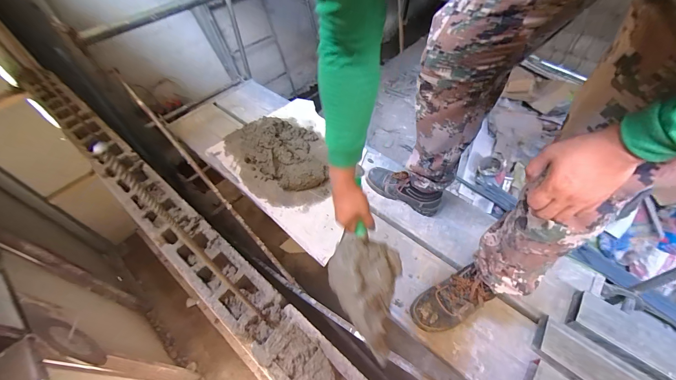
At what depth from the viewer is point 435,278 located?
83.4 centimetres

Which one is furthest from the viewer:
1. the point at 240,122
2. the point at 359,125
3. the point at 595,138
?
the point at 240,122

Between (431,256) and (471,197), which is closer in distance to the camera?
(431,256)

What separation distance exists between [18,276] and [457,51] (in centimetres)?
145.8

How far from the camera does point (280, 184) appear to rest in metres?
1.01

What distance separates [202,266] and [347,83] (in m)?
0.65

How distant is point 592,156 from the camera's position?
35.8 cm

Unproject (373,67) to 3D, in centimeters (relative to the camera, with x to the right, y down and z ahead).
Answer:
(5.6, -19.6, 45.4)

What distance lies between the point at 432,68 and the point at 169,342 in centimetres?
203.7

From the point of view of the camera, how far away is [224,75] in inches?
99.07

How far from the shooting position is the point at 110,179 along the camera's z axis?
0.99 metres

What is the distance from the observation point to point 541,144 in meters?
2.05

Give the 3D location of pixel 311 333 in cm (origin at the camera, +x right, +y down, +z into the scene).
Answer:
(-6.6, 35.3, 69.8)

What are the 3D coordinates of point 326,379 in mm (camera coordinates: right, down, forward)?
(-27, 429, 642)

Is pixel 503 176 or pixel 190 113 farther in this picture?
pixel 503 176

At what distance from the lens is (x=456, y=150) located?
0.71m

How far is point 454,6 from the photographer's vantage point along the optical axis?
520mm

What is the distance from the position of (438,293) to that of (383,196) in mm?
383

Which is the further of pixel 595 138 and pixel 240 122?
pixel 240 122

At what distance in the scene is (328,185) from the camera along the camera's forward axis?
101.7cm

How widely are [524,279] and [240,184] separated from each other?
0.89 metres

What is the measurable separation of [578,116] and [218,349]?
202.3 centimetres

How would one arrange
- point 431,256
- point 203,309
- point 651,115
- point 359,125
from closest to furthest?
point 651,115, point 359,125, point 431,256, point 203,309
